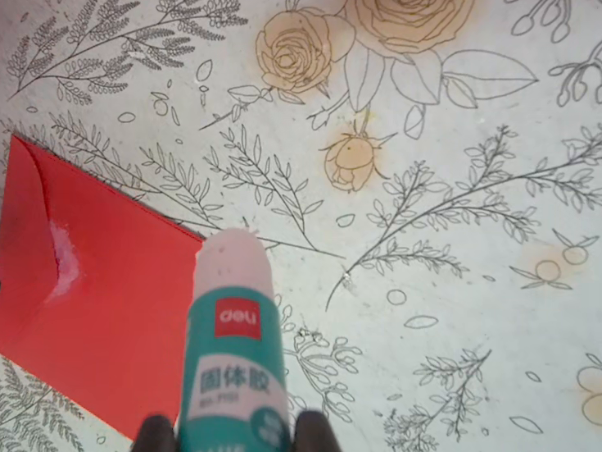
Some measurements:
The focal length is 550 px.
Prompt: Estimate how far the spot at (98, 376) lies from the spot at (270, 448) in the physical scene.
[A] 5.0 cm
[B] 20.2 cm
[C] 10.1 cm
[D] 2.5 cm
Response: B

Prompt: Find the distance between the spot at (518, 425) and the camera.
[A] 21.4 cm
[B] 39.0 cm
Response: A

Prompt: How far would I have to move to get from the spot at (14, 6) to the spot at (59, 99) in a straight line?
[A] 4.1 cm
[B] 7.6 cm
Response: A

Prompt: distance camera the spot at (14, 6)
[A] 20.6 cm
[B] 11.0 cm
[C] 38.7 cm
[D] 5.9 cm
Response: A

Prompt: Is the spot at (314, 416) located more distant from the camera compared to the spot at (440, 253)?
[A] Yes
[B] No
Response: B

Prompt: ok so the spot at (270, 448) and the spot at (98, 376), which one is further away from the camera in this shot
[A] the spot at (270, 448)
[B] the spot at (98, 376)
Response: B

